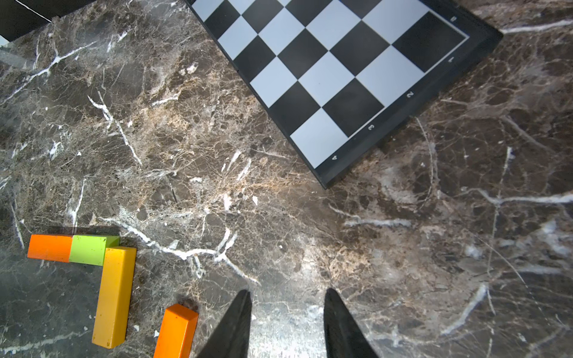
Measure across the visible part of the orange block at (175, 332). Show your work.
Real span ≈ 3.2 cm
Opposite edges: (160, 329), (193, 337)
Span in pixels = √((193 - 160)² + (337 - 329)²) = 34 px
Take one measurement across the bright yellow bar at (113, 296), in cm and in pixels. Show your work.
Real span ≈ 3.3 cm
Opposite edges: (99, 294), (129, 299)
Span in pixels = √((129 - 99)² + (299 - 294)²) = 30 px
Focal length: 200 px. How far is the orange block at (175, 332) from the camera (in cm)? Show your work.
Depth = focal length · real span / span in pixels = 200 · 3.2 / 34 = 18.8 cm
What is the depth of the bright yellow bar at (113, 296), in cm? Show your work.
Depth = focal length · real span / span in pixels = 200 · 3.3 / 30 = 22.0 cm
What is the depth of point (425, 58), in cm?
13.9
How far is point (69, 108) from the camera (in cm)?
31.4
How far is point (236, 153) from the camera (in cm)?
20.8
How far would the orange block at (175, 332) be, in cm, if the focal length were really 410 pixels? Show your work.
Depth = focal length · real span / span in pixels = 410 · 3.2 / 34 = 38.6 cm
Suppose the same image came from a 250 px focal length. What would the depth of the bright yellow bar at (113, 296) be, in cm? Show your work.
Depth = focal length · real span / span in pixels = 250 · 3.3 / 30 = 27.5 cm
